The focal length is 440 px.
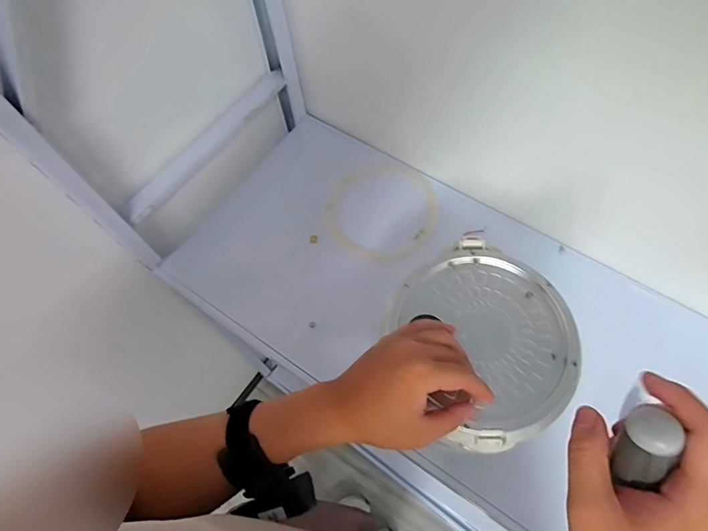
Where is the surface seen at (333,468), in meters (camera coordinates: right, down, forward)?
(-0.066, 0.672, 1.461)

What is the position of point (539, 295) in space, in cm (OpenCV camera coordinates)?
(19.8, 3.2, 46.0)

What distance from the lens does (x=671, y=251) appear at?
2.222ft

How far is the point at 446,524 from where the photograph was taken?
136.4cm

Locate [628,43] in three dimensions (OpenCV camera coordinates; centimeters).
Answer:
(41.7, -33.7, 65.2)

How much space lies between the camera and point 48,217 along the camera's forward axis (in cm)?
59.4

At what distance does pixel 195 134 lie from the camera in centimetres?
71.7

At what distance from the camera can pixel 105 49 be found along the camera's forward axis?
1.724 feet

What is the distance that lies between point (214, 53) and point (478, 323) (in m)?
0.553

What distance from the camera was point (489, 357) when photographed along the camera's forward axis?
43.4 centimetres

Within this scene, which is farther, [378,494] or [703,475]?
[378,494]

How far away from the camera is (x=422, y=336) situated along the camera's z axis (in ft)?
1.326

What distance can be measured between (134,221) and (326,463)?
43.21 inches

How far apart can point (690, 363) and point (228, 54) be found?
2.761 feet

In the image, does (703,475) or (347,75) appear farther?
(347,75)

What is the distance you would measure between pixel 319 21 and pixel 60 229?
479 mm

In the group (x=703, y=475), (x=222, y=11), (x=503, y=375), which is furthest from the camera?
(x=222, y=11)

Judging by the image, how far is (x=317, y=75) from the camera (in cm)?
75.0

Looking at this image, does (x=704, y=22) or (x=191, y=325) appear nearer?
(x=704, y=22)

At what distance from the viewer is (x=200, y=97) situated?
693 mm

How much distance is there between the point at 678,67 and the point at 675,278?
12.59 inches

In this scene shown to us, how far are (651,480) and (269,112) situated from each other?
0.769 m

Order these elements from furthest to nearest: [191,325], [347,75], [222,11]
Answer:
[191,325], [347,75], [222,11]
